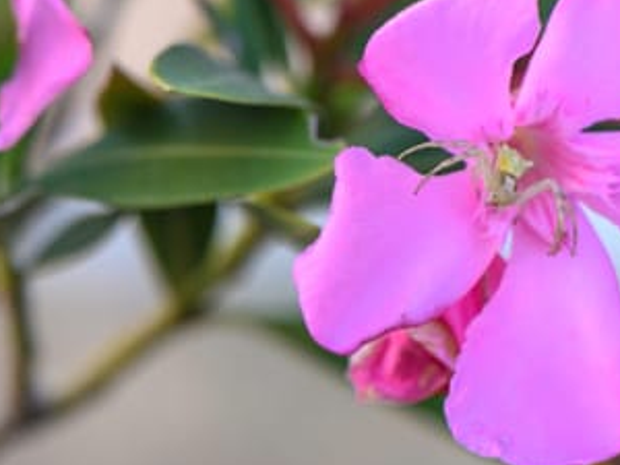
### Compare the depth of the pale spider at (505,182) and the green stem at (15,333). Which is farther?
green stem

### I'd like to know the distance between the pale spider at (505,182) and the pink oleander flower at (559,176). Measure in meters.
0.009

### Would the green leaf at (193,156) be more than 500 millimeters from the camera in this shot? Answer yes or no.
no

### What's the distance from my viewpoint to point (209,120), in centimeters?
22.7

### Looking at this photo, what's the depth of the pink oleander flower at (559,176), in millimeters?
205

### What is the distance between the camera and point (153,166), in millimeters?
230

